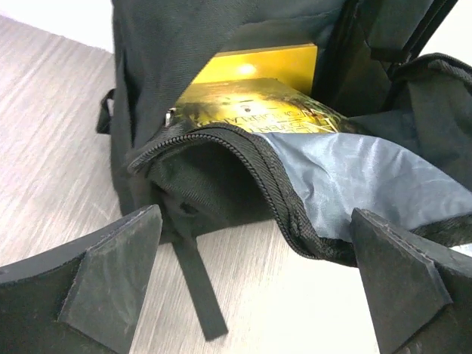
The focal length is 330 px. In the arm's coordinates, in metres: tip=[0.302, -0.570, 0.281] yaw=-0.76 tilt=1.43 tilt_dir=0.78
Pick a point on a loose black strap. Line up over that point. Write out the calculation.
Loose black strap: pixel (193, 282)
Going straight down, the gripper lands at: (253, 213)
Error right in the image ≈ -0.017 m
Error up in the image ≈ 0.025 m (measured parallel to the ground, though from here the point appears below the landing spot)
Image right, in the arm's axes = (cos(yaw), sin(yaw)) = (cos(-0.76), sin(-0.76)) = (0.725, -0.689)
Image up, in the arm's axes = (-sin(yaw), cos(yaw)) = (0.689, 0.725)
Move = error right · image right + error up · image up = -0.017 · (0.725, -0.689) + 0.025 · (0.689, 0.725) = (0.005, 0.030) m
Goal = tip + move = (0.302, -0.570) + (0.005, 0.030) = (0.307, -0.540) m
Distance to move = √(0.005² + 0.030²) = 0.030 m
Lined up before moving (within 0.02 m)? 0.030 ≥ 0.02, so no
